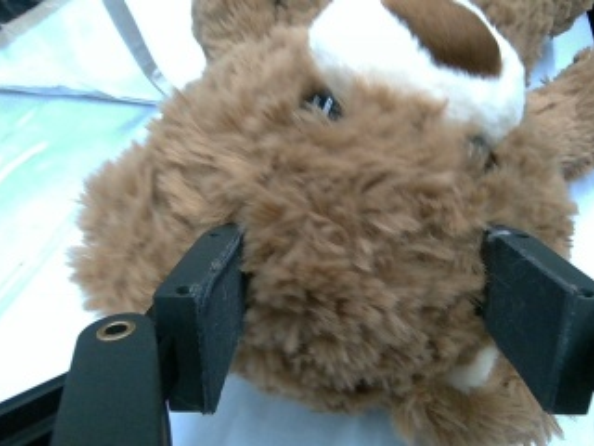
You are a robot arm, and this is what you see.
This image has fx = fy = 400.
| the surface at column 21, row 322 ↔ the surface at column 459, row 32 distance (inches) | 8.6 |
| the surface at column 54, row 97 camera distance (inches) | 12.7 |
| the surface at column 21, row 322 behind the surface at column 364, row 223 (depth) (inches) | 4.3 |
